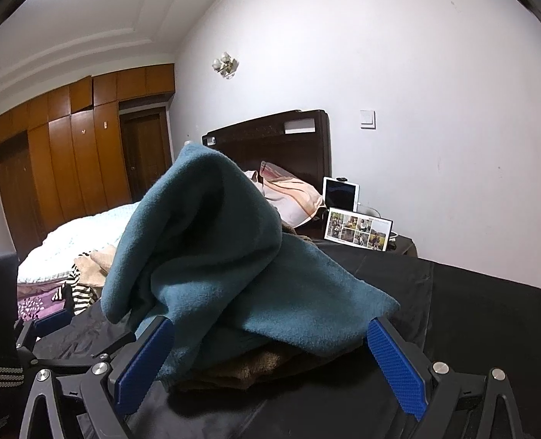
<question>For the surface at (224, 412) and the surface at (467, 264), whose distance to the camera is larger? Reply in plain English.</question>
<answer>The surface at (467, 264) sits farther back.</answer>
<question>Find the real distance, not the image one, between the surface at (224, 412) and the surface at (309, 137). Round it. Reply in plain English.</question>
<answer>My estimate is 129 cm.</answer>
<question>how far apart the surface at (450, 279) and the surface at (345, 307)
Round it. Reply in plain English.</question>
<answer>Best guess: 32 cm.</answer>
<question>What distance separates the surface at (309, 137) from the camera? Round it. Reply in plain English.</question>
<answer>126 cm or so.</answer>
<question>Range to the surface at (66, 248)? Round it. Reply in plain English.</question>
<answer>Roughly 106 cm.</answer>
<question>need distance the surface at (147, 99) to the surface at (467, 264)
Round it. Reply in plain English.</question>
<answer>Just about 401 cm.</answer>
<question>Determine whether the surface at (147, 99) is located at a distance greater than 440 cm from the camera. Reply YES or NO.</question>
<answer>NO</answer>
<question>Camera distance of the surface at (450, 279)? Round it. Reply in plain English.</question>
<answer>I'd estimate 37 cm.</answer>
